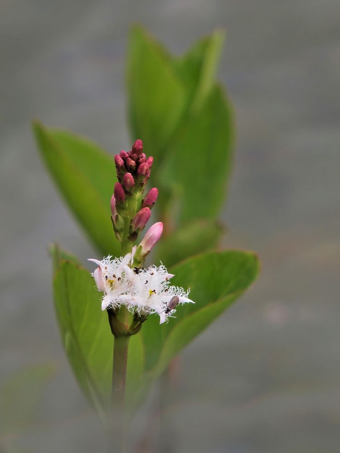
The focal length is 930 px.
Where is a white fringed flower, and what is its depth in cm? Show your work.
Pixel: (137, 287)
Edges: (93, 273), (193, 302)
Size in pixels = sqrt((193 - 93)^2 + (302 - 273)^2) = 104 px
True size ≈ 3.1 cm
Depth = focal length * true size / size in pixels = 930 * 3.1 / 104 = 27.7 cm
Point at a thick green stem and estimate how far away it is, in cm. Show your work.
Pixel: (119, 371)
Edges: (121, 337), (121, 414)
Size in pixels = 414 - 337 = 77 px
True size ≈ 2.3 cm
Depth = focal length * true size / size in pixels = 930 * 2.3 / 77 = 27.8 cm
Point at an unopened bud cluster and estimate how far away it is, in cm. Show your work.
Pixel: (133, 194)
Edges: (136, 140), (142, 254)
Size in pixels = sqrt((142 - 136)^2 + (254 - 140)^2) = 114 px
True size ≈ 3.4 cm
Depth = focal length * true size / size in pixels = 930 * 3.4 / 114 = 27.7 cm
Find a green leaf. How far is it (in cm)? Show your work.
Pixel: (90, 336)
Edges: (56, 248), (105, 419)
Size in pixels = sqrt((105 - 56)^2 + (419 - 248)^2) = 178 px
True size ≈ 5.9 cm
Depth = focal length * true size / size in pixels = 930 * 5.9 / 178 = 30.8 cm
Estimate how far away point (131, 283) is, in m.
0.27
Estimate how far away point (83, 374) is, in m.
0.31
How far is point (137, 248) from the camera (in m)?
0.27
